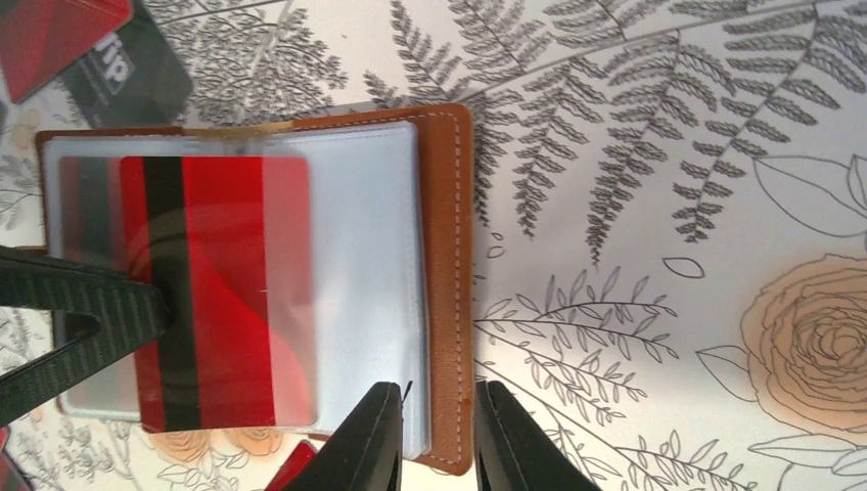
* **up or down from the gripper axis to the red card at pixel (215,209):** up
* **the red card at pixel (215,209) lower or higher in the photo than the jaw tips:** higher
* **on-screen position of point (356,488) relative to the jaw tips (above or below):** below
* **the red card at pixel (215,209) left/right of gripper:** left
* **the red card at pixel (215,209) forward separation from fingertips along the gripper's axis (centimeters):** 4.9
